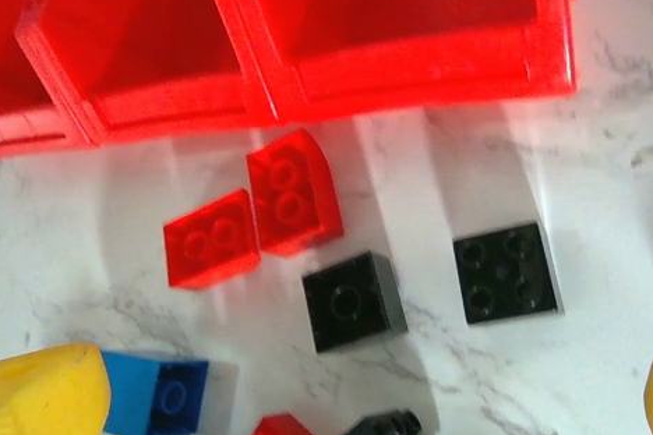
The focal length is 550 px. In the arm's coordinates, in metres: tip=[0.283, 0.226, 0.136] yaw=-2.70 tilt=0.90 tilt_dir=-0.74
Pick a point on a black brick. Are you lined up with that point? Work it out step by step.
Black brick: at (353, 300)
Spot straight below the gripper: (525, 379)
Offset right in the image: about -0.057 m
Offset up in the image: about 0.028 m
Image right, in the arm's axes = (cos(yaw), sin(yaw)) = (cos(-2.70), sin(-2.70)) = (-0.904, -0.427)
Image up, in the arm's axes = (-sin(yaw), cos(yaw)) = (0.427, -0.904)
Move = offset right * image right + offset up * image up = -0.057 * (-0.904, -0.427) + 0.028 * (0.427, -0.904) = (0.063, -0.001) m
New position = tip + move = (0.283, 0.226) + (0.063, -0.001) = (0.346, 0.225) m
Distance to move = sqrt(0.063^2 + (-0.001)^2) = 0.063 m
Lined up (within 0.02 m)? 0.063 >= 0.02, so no
